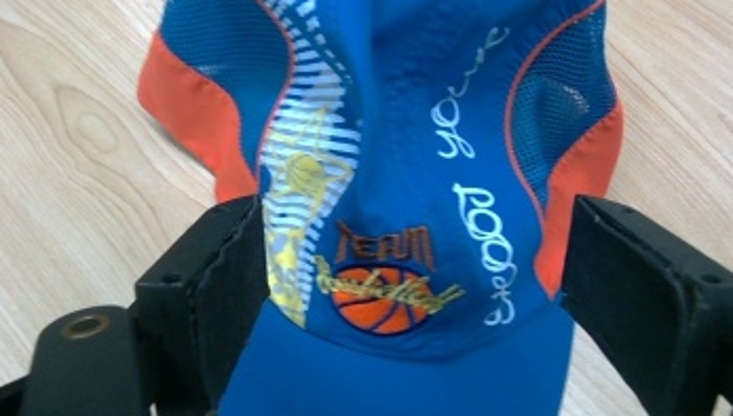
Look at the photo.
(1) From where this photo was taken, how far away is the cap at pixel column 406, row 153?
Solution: In camera coordinates, the cap at pixel column 406, row 153 has a depth of 140 millimeters.
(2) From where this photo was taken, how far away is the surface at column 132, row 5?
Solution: In camera coordinates, the surface at column 132, row 5 has a depth of 232 millimeters.
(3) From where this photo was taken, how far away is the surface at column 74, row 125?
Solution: In camera coordinates, the surface at column 74, row 125 has a depth of 214 millimeters.
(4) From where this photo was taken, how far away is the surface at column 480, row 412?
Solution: In camera coordinates, the surface at column 480, row 412 has a depth of 178 millimeters.
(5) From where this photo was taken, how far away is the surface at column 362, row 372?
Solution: In camera coordinates, the surface at column 362, row 372 has a depth of 176 millimeters.
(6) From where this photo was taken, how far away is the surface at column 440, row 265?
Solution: In camera coordinates, the surface at column 440, row 265 has a depth of 138 millimeters.
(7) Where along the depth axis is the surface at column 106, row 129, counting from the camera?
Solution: Looking through the camera, the surface at column 106, row 129 is about 214 millimeters away.
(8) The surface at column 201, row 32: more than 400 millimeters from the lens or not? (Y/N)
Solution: N
